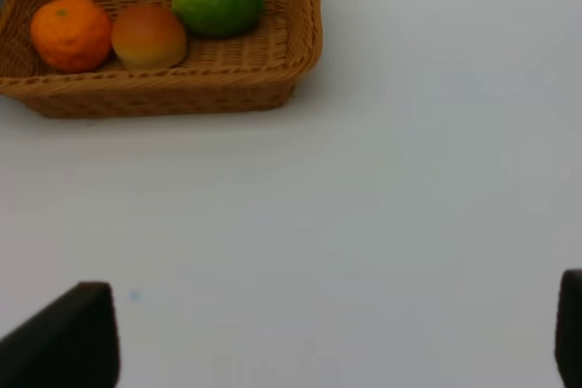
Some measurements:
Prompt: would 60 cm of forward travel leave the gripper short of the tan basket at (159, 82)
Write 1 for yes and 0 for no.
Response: 0

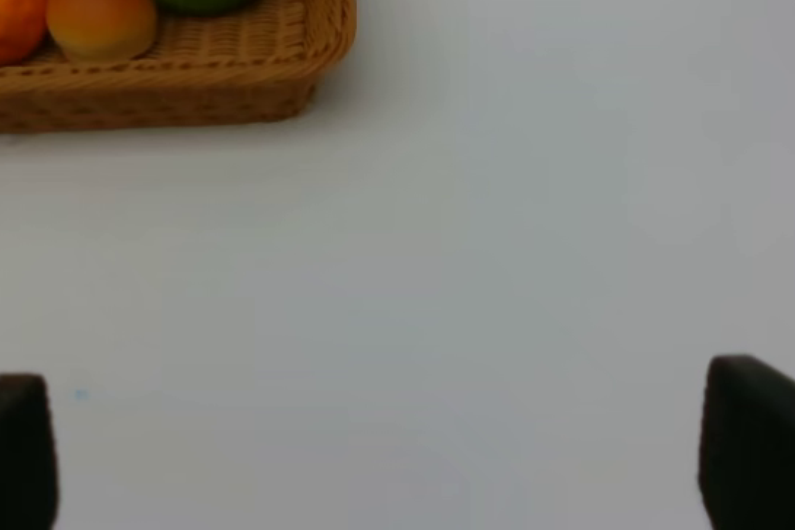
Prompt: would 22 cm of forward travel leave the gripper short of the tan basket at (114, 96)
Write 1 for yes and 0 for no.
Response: 1

